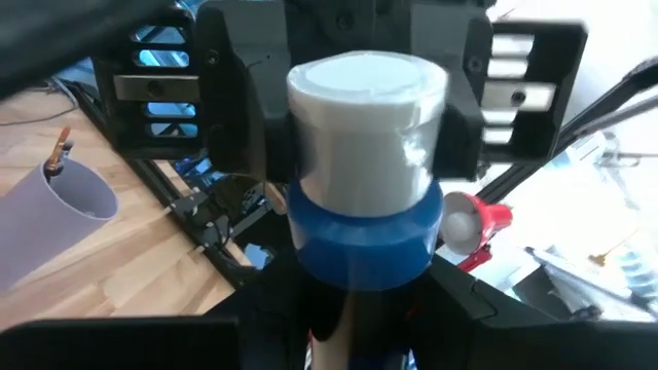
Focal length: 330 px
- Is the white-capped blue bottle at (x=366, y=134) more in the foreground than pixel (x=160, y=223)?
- Yes
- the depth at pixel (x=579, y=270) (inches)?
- Around 119.4 inches
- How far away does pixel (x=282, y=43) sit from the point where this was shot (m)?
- Around 0.104 metres
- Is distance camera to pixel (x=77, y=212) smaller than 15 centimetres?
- No
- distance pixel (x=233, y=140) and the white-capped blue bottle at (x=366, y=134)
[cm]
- Around 7.6 centimetres
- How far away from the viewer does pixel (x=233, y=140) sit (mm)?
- Around 118 millimetres
